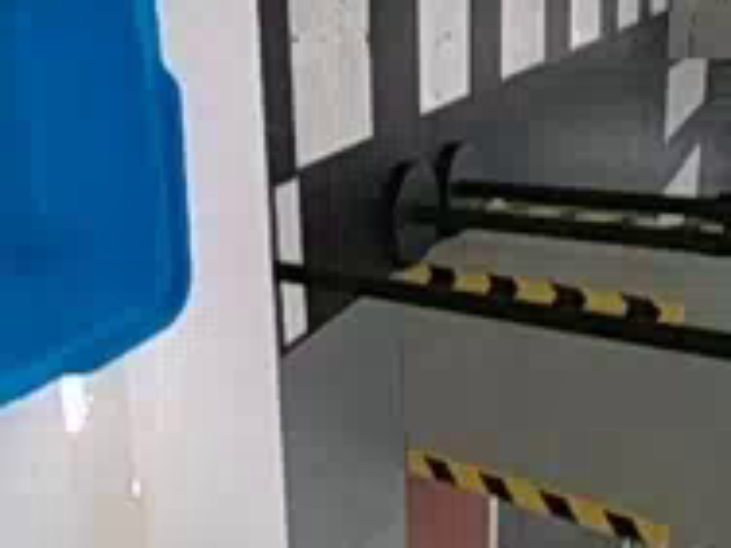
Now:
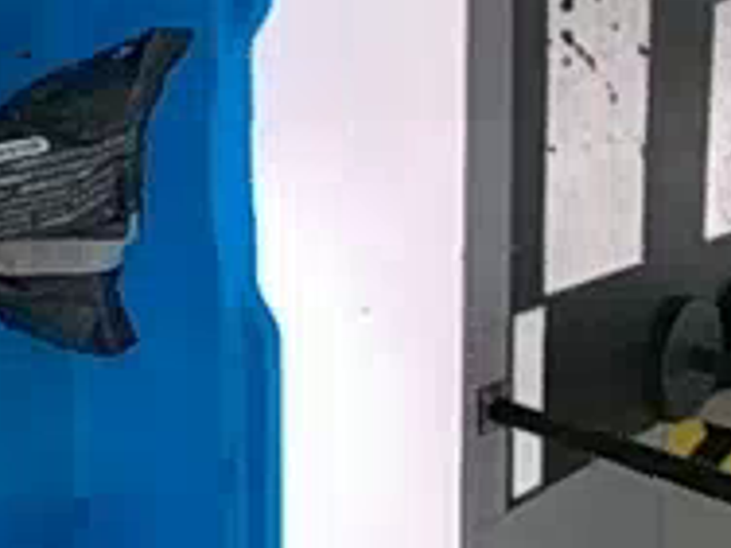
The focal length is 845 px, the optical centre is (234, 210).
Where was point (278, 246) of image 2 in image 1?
hidden
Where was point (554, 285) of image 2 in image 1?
[304, 159]
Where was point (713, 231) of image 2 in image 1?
[426, 106]
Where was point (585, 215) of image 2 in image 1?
[325, 97]
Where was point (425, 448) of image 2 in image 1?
[246, 209]
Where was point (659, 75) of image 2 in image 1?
out of view
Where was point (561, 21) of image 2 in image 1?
out of view
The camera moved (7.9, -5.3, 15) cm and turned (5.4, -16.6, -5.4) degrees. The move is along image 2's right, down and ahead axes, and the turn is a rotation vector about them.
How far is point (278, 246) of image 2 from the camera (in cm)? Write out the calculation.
In image 1: hidden, so can't triangulate
Estimated depth: about 33.3 cm
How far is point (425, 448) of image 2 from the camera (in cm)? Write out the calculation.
In image 1: (246, 209)
Lens distortion: small
With the camera's turn undone = (246, 209) rotated by (-5.4, 16.6, 5.4) degrees = (496, 304)
Shift in y = 304 - 448 = -144 px
Pixels from centre = 304 - 210 = 94 px
Depth = (focal length * move down - pixels from centre * move ahead) / shift = (845 * (-5.3) - 94 * 15) / (-144) = (-4478.5 - 1410) / (-144) = -5888.5 / (-144) = 40.9 cm
